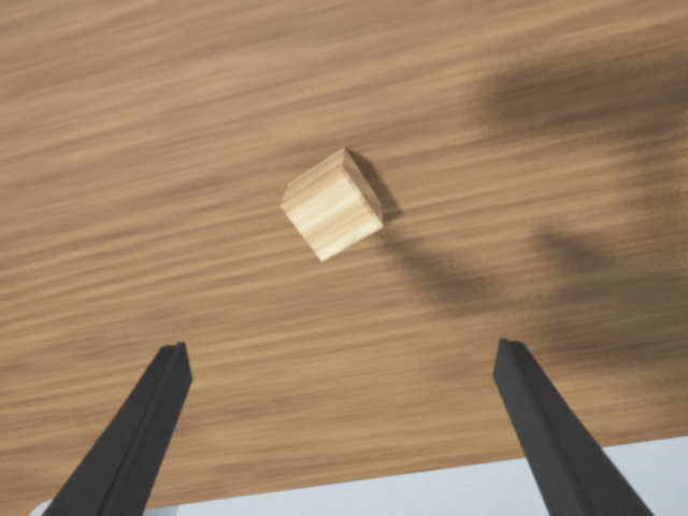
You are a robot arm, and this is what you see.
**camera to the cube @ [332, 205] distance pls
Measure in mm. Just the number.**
176

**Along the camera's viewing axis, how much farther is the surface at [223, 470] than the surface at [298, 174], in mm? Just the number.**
87

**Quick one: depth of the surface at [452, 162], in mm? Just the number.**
196

